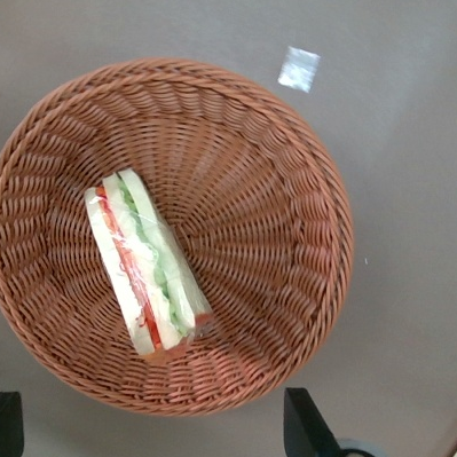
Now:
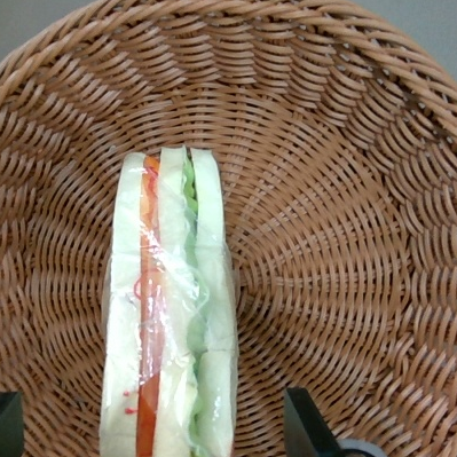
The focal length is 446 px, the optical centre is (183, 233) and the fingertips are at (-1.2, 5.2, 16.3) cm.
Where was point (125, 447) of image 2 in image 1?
[146, 341]
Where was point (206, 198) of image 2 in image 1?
[139, 199]
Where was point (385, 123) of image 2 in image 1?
[261, 131]
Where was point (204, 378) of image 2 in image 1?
[170, 294]
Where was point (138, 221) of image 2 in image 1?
[107, 230]
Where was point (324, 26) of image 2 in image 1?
[214, 88]
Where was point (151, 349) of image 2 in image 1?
[139, 293]
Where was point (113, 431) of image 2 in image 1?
[137, 336]
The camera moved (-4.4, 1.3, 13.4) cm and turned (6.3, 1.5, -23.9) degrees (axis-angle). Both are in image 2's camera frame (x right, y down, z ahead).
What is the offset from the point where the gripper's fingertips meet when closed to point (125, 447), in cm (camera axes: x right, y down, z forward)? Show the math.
Match in image 1: (146, 341)
Lens distortion: small
Corrected for the turn = (146, 341) rotated by (-6.3, -1.5, 23.9) degrees = (81, 366)
Parallax in y = 366 − 447 = -81 px
Pixels from centre = 366 − 233 = 133 px
Depth = (focal length × move down − pixels from centre × move ahead) / parallax = (446 × 1.3 − 133 × 13.4) / (-81) = (579.8 − 1782.2) / (-81) = -1202.4 / (-81) = 14.8 cm
Right of the camera = (x − centre x) × depth / focal length = (125 − 183) × 14.8 / 446 = -1.9 cm
Down from the camera = (y − centre y) × depth / focal length = (447 − 233) × 14.8 / 446 = 7.1 cm
From the fingertips = (right, down, depth) − fingertips = (-1.9, 7.1, 14.8) − (-1.2, 5.2, 16.3) = (-0.7, 1.9, -1.5) cm
Would the fingertips close on that exact spot? maybe
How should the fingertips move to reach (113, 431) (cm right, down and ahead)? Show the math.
Match in image 1: (137, 336)
Lens distortion: small
Corrected for the turn = (137, 336) rotated by (-6.3, -1.5, 23.9) degrees = (75, 357)
Parallax in y = 357 − 431 = -74 px
Pixels from centre = 357 − 233 = 124 px
Depth = (focal length × move down − pixels from centre × move ahead) / parallax = (446 × 1.3 − 124 × 13.4) / (-74) = (579.8 − 1661.6) / (-74) = -1081.8 / (-74) = 14.6 cm
Right of the camera = (x − centre x) × depth / focal length = (113 − 183) × 14.6 / 446 = -2.3 cm
Down from the camera = (y − centre y) × depth / focal length = (431 − 233) × 14.6 / 446 = 6.5 cm
From the fingertips = (right, down, depth) − fingertips = (-2.3, 6.5, 14.6) − (-1.2, 5.2, 16.3) = (-1.1, 1.3, -1.7) cm
Would the fingertips close on that exact spot? yes
